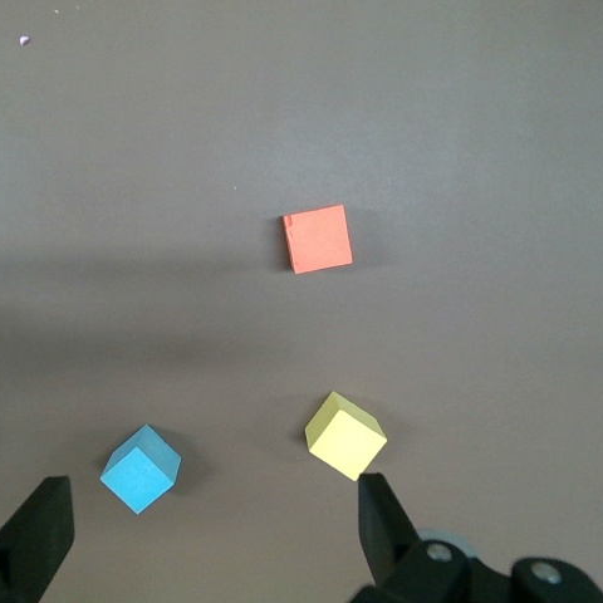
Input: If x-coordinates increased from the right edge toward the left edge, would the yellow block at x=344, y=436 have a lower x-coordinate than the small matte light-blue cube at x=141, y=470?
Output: Yes
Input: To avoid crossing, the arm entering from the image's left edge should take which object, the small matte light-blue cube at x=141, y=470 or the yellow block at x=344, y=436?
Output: The small matte light-blue cube
